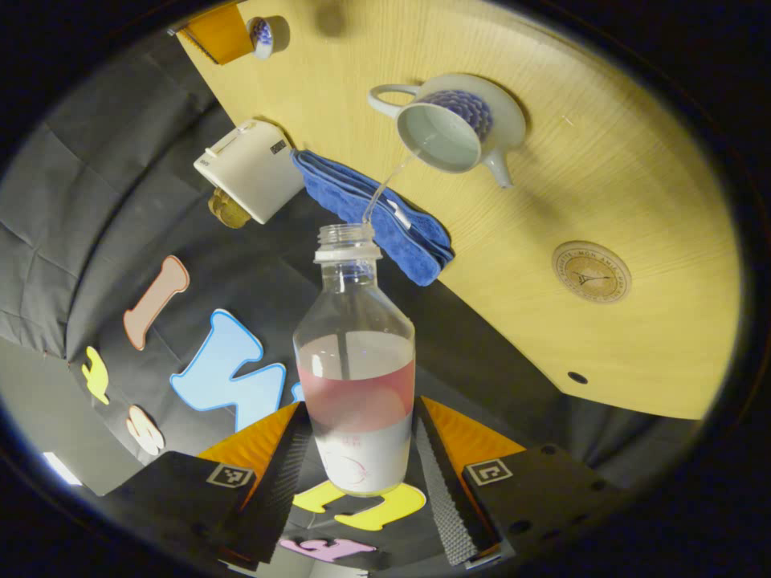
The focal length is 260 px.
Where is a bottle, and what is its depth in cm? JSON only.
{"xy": [355, 331], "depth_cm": 10.3}
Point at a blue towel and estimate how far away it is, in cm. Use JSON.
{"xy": [412, 238], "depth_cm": 41.9}
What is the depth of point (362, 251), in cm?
10.8
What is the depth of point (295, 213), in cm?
51.5
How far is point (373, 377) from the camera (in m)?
0.101
